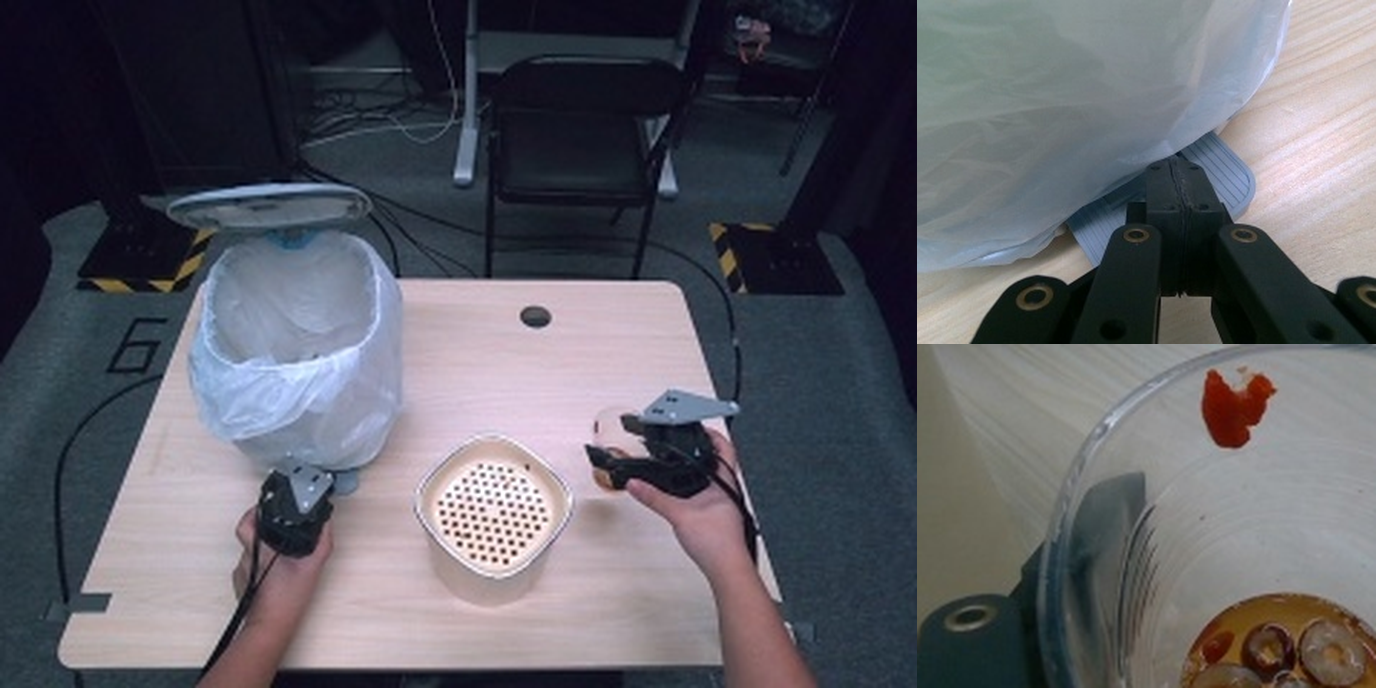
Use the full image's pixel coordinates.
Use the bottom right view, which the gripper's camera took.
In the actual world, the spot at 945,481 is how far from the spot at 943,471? Best guess: 3 mm.
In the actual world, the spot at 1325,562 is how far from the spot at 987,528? Best guess: 109 mm.
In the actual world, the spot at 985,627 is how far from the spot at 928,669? Best guess: 8 mm.
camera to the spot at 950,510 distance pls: Close to 163 mm.
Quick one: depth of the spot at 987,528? 189 mm.
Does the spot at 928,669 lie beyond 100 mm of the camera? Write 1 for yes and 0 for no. 0
